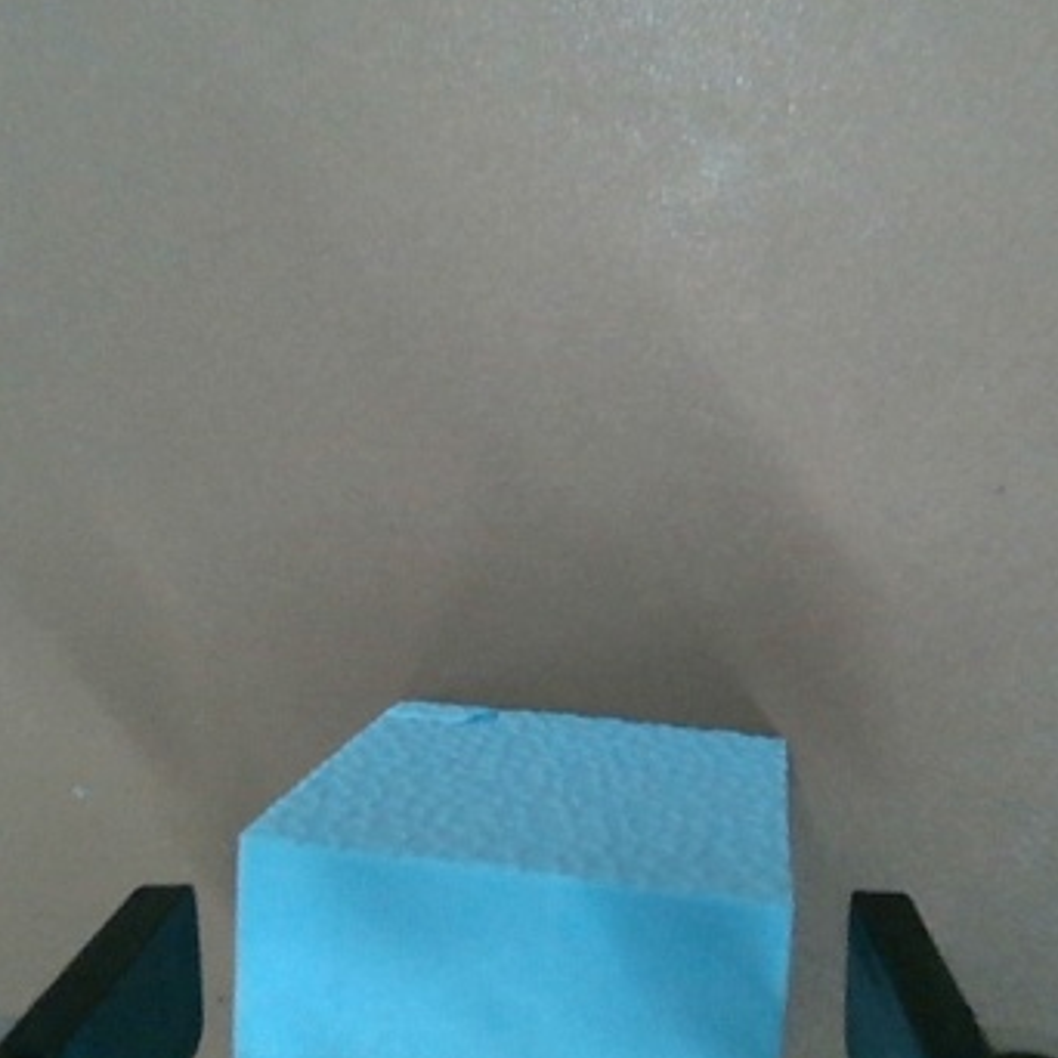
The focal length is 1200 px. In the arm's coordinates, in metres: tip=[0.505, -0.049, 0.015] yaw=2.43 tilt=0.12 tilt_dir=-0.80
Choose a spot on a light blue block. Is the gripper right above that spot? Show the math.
Light blue block: at (515, 920)
Going straight down, the gripper lands at: (522, 976)
Error right in the image: about 0.007 m
Error up in the image: about 0.024 m
Image right, in the arm's axes = (cos(yaw), sin(yaw)) = (cos(2.43), sin(2.43)) = (-0.757, 0.653)
Image up, in the arm's axes = (-sin(yaw), cos(yaw)) = (-0.653, -0.757)
Move = error right * image right + error up * image up = 0.007 * (-0.757, 0.653) + 0.024 * (-0.653, -0.757) = (-0.021, -0.014) m
Target = tip + move = (0.505, -0.049) + (-0.021, -0.014) = (0.484, -0.063) m
Distance to move = sqrt((-0.021)^2 + (-0.014)^2) = 0.025 m
Lined up (within 0.02 m)? 0.025 >= 0.02, so no
